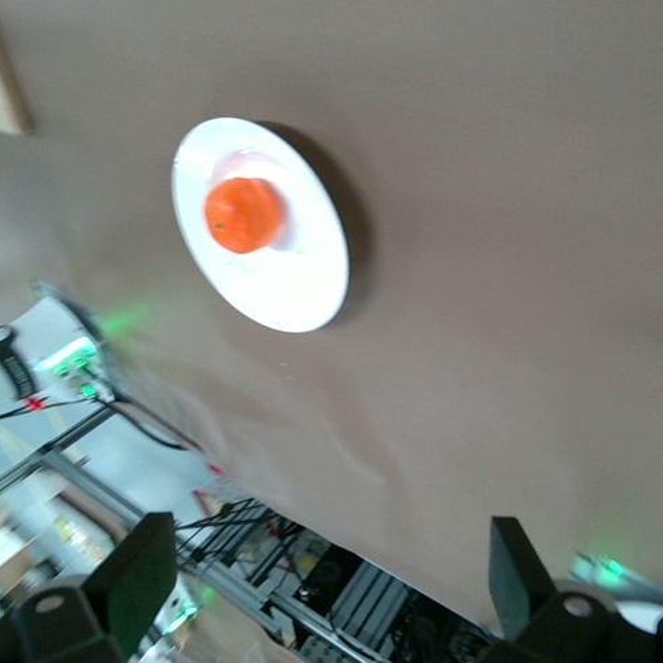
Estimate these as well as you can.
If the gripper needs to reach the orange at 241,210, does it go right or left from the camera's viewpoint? left
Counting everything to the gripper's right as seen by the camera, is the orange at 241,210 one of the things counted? no
